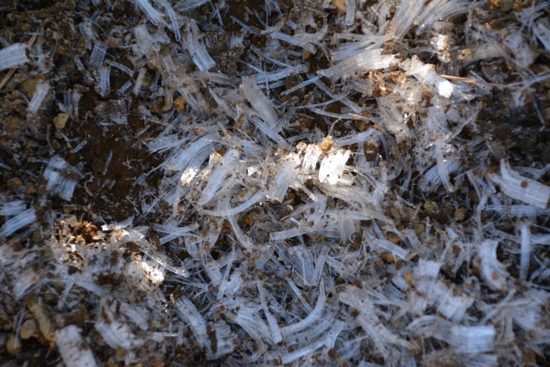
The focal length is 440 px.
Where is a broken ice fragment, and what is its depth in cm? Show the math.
Location: (333, 166)
Edge pixels: (322, 182), (346, 150)
Apparent size = sqrt((346 - 322)**2 + (182 - 150)**2) = 40 px
Real size ~ 2.8 cm
Depth = focal length * real size / apparent size = 440 * 2.8 / 40 = 30.8 cm
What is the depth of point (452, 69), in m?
0.309
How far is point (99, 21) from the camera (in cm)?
31.9
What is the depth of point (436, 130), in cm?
30.7
